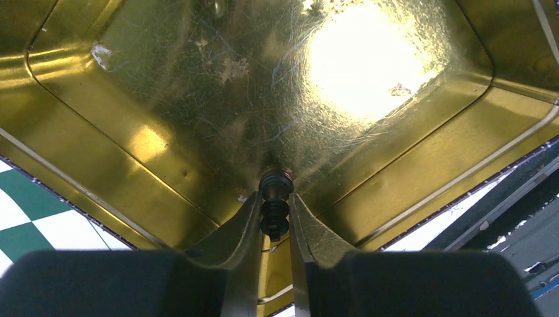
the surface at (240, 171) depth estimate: 162 millimeters
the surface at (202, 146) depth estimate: 156 millimeters
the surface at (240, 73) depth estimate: 139 millimeters
